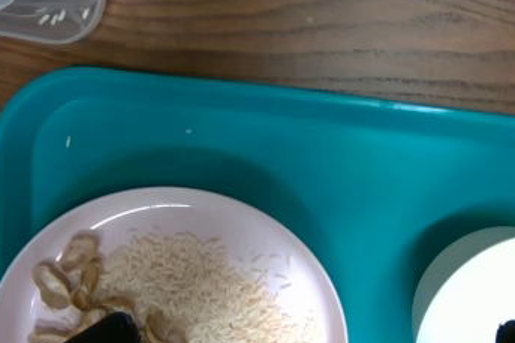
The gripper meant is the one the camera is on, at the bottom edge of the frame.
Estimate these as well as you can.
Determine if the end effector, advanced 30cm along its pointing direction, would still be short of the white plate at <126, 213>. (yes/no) No
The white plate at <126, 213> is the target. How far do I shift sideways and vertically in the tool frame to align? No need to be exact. 10cm to the left / 6cm down
